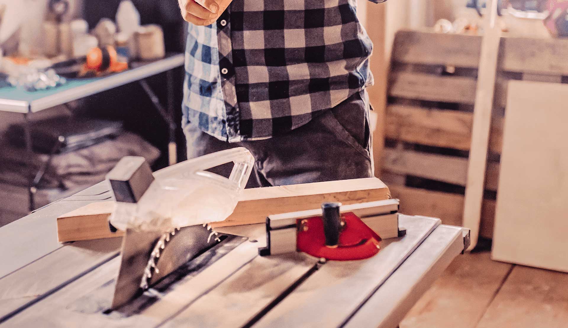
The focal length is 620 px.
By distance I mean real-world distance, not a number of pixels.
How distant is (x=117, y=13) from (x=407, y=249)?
7.06 ft

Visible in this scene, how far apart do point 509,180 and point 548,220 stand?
23cm

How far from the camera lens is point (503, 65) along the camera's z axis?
257 centimetres

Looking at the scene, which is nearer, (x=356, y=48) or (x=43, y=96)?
(x=356, y=48)

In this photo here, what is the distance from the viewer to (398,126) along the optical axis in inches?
112

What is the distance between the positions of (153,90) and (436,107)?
133 centimetres

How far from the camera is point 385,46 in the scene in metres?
2.74

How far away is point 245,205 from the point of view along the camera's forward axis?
3.87ft

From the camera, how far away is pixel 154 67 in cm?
268

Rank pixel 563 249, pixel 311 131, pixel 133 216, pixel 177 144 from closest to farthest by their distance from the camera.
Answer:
1. pixel 133 216
2. pixel 311 131
3. pixel 563 249
4. pixel 177 144

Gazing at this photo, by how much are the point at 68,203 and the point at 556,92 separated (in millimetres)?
1938

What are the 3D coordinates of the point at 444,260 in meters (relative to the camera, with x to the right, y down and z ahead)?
(0.28, 0.17, 1.08)

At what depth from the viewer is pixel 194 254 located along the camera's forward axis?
1.06 metres

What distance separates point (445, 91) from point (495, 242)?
2.25ft

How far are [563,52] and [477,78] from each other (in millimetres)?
342

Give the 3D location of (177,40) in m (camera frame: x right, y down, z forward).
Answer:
(-0.50, -0.58, 2.93)

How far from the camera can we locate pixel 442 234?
1148 mm

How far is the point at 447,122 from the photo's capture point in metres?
2.73

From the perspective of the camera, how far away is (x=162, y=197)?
0.94 meters

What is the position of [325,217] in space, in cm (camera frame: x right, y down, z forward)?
(7, 9, 102)

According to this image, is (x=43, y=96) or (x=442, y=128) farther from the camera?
(x=442, y=128)

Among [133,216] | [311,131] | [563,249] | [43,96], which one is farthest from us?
[563,249]

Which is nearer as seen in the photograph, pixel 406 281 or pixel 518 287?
pixel 406 281
